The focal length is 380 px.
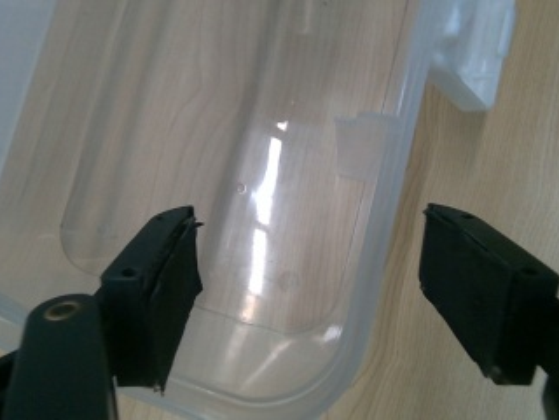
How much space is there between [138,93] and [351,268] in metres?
0.17

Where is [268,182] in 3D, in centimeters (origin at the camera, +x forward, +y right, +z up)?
(21.7, -0.7, 1.6)

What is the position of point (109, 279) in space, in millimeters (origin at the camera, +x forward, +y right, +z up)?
(68, -31, -13)

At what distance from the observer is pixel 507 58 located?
0.21 meters

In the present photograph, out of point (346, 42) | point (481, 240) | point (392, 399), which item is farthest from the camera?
point (346, 42)

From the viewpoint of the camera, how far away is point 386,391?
0.641 ft

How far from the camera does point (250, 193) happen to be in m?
0.22

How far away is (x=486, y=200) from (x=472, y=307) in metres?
0.14

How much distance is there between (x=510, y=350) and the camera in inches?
2.89

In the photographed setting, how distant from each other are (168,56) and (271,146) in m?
0.09

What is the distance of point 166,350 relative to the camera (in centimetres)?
7.8

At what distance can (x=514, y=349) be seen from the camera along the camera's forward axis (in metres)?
0.07

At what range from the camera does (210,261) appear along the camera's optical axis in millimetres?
216

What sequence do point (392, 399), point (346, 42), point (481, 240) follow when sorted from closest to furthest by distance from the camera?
point (481, 240), point (392, 399), point (346, 42)

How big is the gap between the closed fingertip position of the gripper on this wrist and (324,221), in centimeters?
9.9

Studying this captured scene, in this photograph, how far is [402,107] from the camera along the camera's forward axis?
0.21 metres

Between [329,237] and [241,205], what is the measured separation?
0.05m

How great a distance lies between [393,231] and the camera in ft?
0.67

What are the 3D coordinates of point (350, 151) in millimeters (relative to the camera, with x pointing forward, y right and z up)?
(212, 39, 33)

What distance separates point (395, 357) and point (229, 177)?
0.13 metres

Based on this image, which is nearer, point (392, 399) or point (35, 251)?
point (392, 399)

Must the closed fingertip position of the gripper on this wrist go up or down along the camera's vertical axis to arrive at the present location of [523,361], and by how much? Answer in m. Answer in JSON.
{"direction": "down", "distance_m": 0.023}

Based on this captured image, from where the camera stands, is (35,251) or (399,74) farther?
(35,251)

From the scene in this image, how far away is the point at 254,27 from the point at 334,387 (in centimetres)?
21.2

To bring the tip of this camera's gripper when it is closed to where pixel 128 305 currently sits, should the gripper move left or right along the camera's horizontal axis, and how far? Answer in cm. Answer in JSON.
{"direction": "left", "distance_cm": 3.5}

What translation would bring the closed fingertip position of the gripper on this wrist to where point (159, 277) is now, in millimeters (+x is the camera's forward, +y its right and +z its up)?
(-37, -32, -7)

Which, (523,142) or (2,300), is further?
(2,300)
